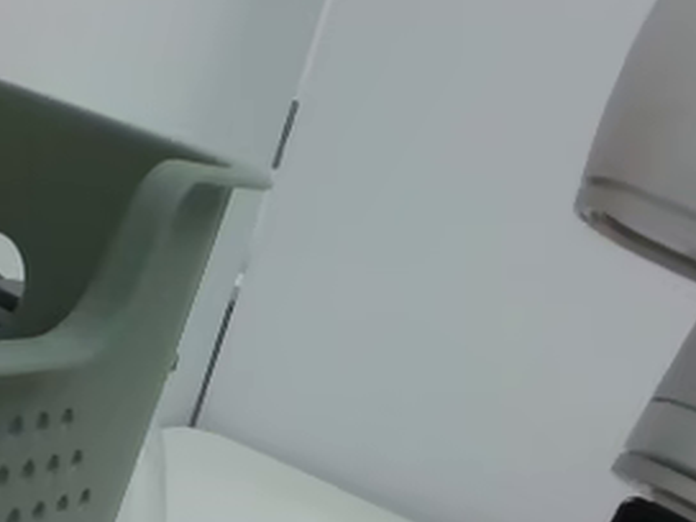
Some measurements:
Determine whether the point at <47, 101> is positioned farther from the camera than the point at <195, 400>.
No.

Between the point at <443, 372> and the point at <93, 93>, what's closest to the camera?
The point at <93, 93> is closest.

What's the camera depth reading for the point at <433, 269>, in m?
The camera is 0.897 m from the point at <433, 269>.

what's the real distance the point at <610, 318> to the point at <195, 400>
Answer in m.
Best guess: 0.247 m.

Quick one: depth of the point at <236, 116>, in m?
Around 0.854 m.

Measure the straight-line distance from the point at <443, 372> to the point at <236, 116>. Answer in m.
roughly 0.188 m

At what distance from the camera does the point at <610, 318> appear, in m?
The point at <610, 318> sits about 0.869 m away.

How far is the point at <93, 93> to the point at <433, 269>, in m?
Roughly 0.257 m in a straight line.

